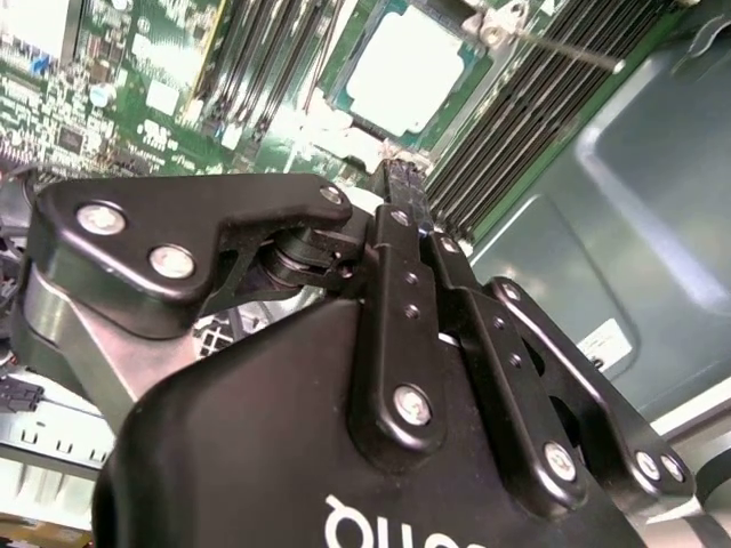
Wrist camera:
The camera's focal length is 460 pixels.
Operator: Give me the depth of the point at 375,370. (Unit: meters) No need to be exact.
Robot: 0.07
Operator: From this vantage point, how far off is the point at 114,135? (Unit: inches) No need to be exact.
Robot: 9
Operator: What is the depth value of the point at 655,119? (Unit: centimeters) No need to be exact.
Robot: 19
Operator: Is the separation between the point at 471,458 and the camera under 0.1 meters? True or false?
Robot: true
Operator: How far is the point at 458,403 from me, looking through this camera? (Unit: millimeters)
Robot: 84
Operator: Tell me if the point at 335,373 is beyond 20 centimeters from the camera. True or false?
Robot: false
